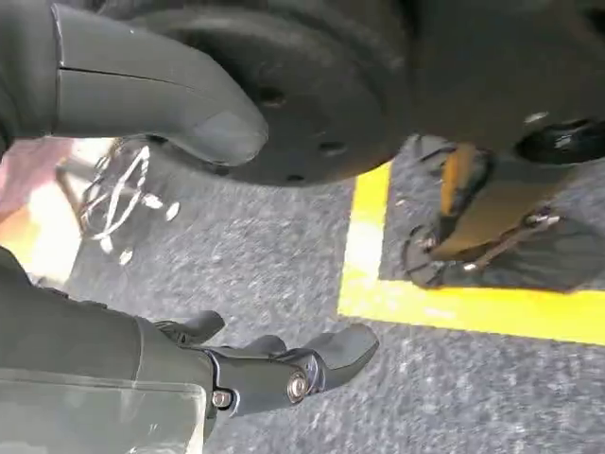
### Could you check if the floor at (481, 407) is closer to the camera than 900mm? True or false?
True

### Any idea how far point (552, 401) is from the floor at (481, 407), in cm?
I get 7.6cm.

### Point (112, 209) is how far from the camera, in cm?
The camera is 115.3cm from point (112, 209).

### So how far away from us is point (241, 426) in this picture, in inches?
27.5in.

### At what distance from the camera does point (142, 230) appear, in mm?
Around 1040mm.

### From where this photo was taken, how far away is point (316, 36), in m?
Approximately 0.098m.

